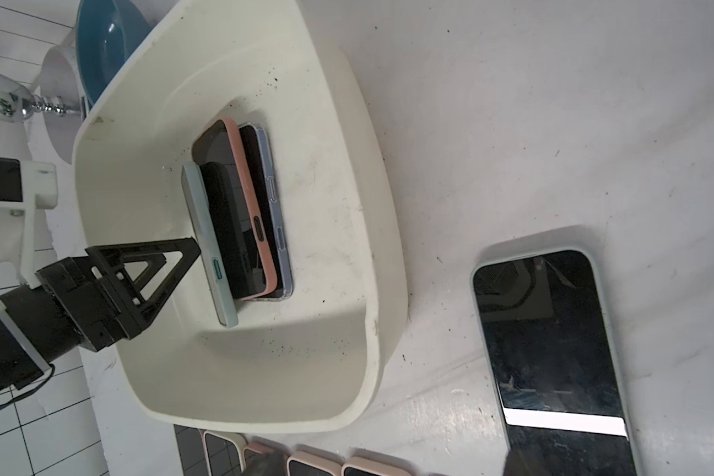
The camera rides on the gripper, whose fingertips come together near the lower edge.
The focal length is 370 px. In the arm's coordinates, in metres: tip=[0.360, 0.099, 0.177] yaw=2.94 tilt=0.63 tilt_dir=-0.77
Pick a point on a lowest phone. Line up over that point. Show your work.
Lowest phone: pixel (279, 217)
Where the gripper would land: (531, 319)
Offset right in the picture ≈ -0.219 m
Offset up in the picture ≈ 0.052 m
Picture right, in the arm's axes = (cos(yaw), sin(yaw)) = (cos(2.94), sin(2.94)) = (-0.980, 0.200)
Picture up, in the arm's axes = (-sin(yaw), cos(yaw)) = (-0.200, -0.980)
Move = offset right × picture right + offset up × picture up = -0.219 × (-0.980, 0.200) + 0.052 × (-0.200, -0.980) = (0.204, -0.095) m
New position = tip + move = (0.360, 0.099) + (0.204, -0.095) = (0.564, 0.004) m
Distance to move = √(0.204² + (-0.095)²) = 0.225 m
Lined up before the move (within 0.02 m)? 0.225 ≥ 0.02, so no
